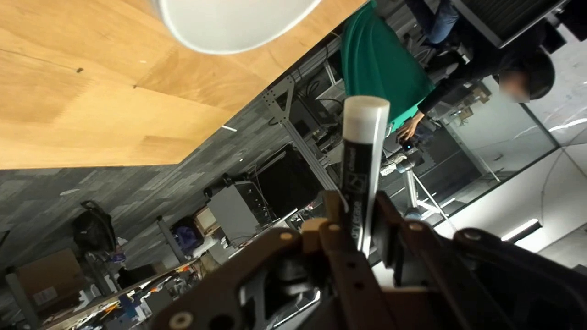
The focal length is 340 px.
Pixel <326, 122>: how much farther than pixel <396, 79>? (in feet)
Something like 2 feet.
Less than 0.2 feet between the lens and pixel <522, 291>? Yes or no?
No
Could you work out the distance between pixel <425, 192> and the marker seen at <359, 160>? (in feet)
About 17 feet apart.
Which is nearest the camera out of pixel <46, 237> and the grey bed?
I'd need a view that shows the grey bed, and this one doesn't.
